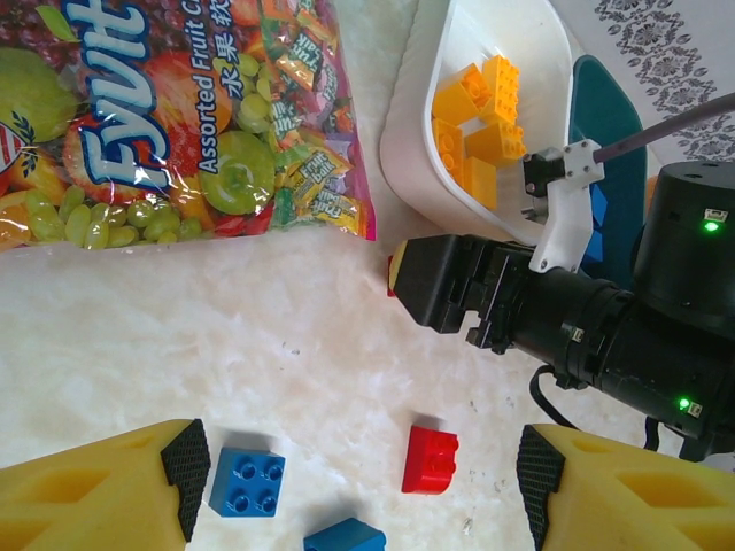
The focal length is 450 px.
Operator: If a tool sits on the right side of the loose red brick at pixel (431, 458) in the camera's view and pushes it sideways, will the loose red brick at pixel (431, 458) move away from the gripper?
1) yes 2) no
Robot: 2
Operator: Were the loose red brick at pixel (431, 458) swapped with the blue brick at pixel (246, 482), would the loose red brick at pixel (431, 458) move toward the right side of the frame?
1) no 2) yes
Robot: 1
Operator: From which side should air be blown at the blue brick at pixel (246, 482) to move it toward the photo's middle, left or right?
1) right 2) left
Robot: 2
